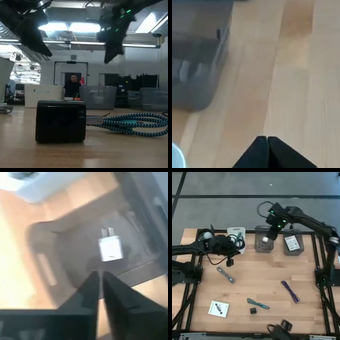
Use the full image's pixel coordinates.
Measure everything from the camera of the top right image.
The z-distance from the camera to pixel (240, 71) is 13.5 in.
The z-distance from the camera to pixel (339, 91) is 12.4 in.
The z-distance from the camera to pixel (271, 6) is 16.5 in.
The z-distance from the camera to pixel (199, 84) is 10.5 in.
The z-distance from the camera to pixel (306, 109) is 11.8 in.
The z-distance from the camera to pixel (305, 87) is 12.6 in.
